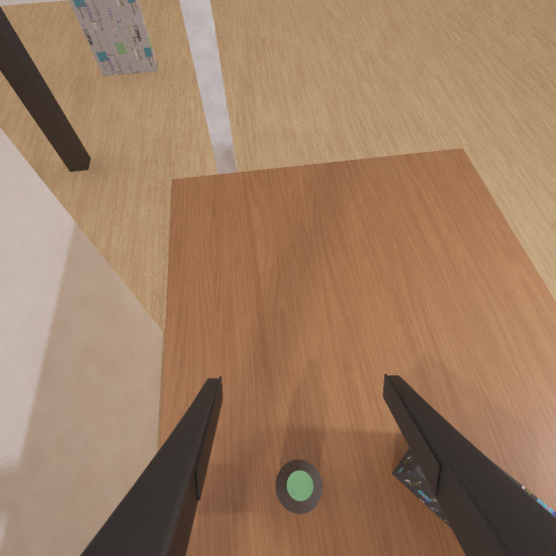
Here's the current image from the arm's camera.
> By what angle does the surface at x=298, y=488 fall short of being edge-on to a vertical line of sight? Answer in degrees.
90 degrees
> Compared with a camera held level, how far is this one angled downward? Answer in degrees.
59 degrees
